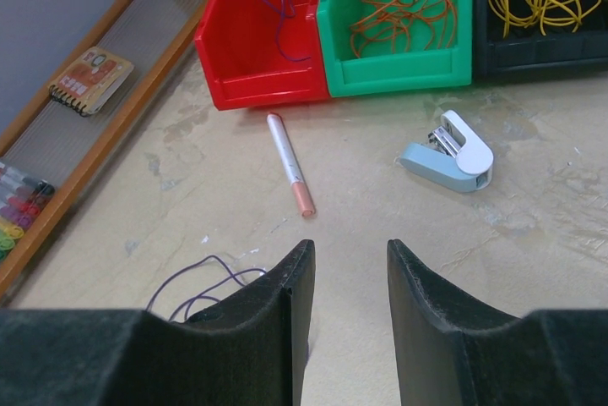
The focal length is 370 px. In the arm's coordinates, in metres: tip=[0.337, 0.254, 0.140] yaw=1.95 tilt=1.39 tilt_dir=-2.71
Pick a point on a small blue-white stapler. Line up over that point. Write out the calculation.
Small blue-white stapler: at (455, 165)
Going straight down, the gripper lands at: (403, 313)
Gap right in the picture ~ 0.049 m
Gap up in the picture ~ 0.098 m
Picture right, in the arm's axes = (cos(yaw), sin(yaw)) = (cos(1.95), sin(1.95)) = (-0.370, 0.929)
Picture up, in the arm's axes = (-sin(yaw), cos(yaw)) = (-0.929, -0.370)
Move = gap right * picture right + gap up * picture up = 0.049 * (-0.370, 0.929) + 0.098 * (-0.929, -0.370) = (-0.109, 0.009) m
Target = tip + move = (0.337, 0.254) + (-0.109, 0.009) = (0.228, 0.263) m
Distance to move = sqrt((-0.109)**2 + 0.009**2) = 0.109 m
Lined up to begin with (within 0.02 m)? 0.109 >= 0.02, so no
